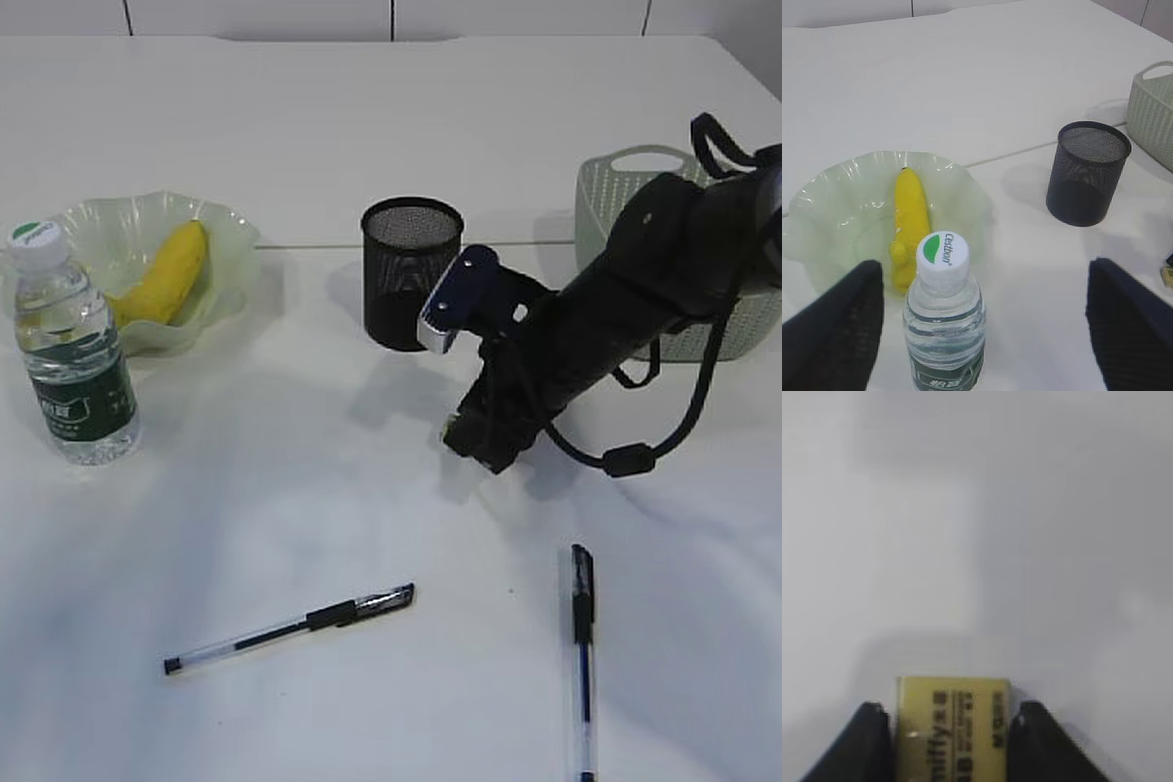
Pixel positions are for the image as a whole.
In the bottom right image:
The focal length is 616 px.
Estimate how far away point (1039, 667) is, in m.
0.129
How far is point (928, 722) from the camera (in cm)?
10.9
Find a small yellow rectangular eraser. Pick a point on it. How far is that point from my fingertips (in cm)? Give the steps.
Where the fingertips would meet: pixel (945, 721), depth ≈ 12.1 cm
Small yellow rectangular eraser: pixel (951, 761), depth ≈ 10.8 cm
Ahead = object depth - fingertip depth = 10.8 - 12.1 = -1.3 cm
Right of the fingertips ≈ 0.1 cm
Down from the fingertips ≈ 0.4 cm
Total distance = √(ahead² + right² + down²) = √((-1.3)² + 0.1² + 0.4²) = 1.4 cm
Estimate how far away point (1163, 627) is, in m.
0.132
